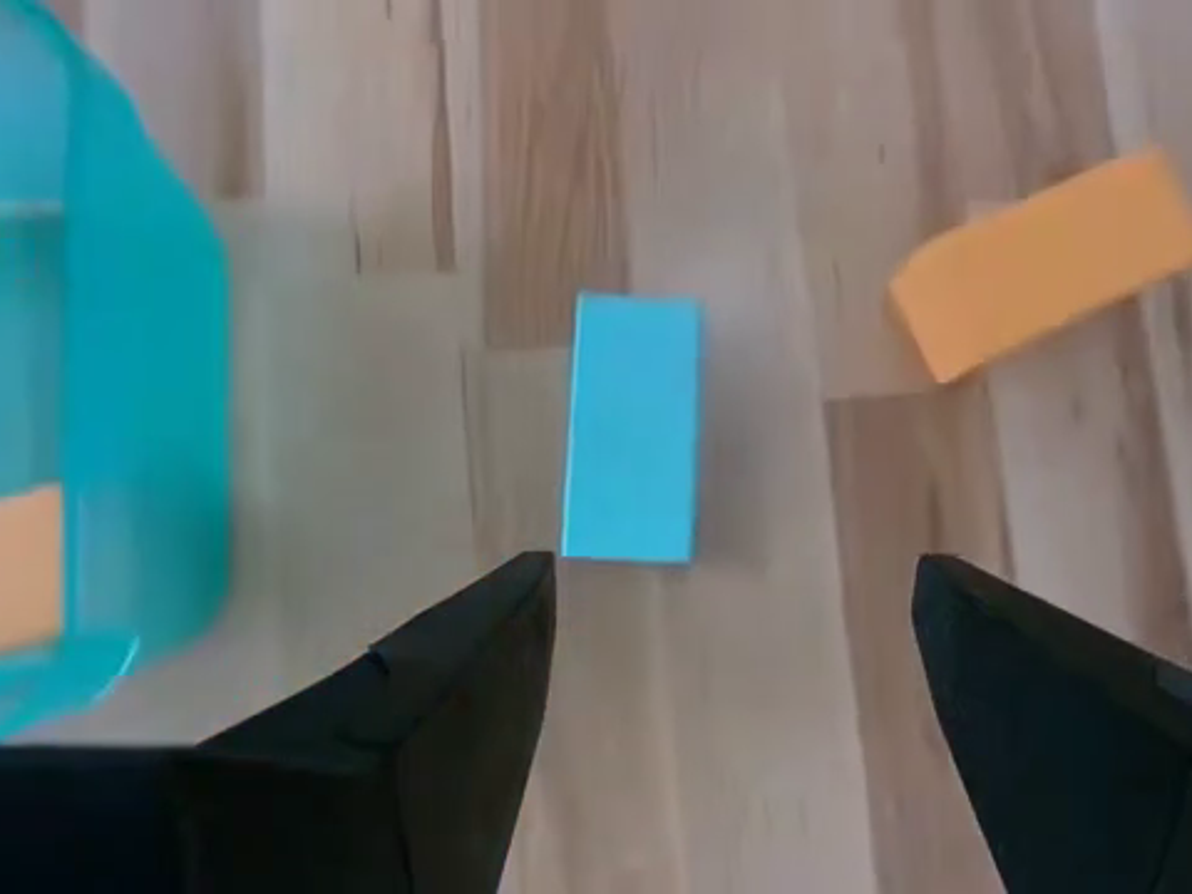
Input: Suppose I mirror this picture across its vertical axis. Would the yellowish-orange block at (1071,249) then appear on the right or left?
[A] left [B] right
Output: A
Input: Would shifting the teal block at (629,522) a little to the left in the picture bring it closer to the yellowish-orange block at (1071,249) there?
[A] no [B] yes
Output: A
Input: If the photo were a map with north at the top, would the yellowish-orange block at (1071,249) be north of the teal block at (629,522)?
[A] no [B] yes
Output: B
